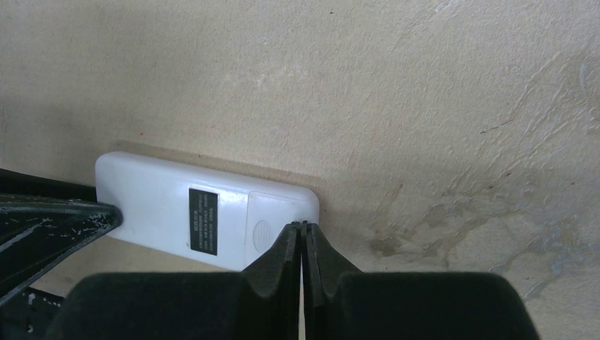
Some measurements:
In this image, the depth of pixel (545, 34) is roughly 12.2 cm.
The z-distance from the camera to pixel (57, 244) is 15.6 cm.
The distance from pixel (57, 244) to pixel (347, 149) is 15.7 cm.
The camera sees pixel (347, 149) at a depth of 15.4 cm.
The 3D distance between pixel (97, 173) and pixel (194, 74) comes to 8.1 cm.
Along the camera's viewing axis, pixel (189, 192) is 16.2 cm out.
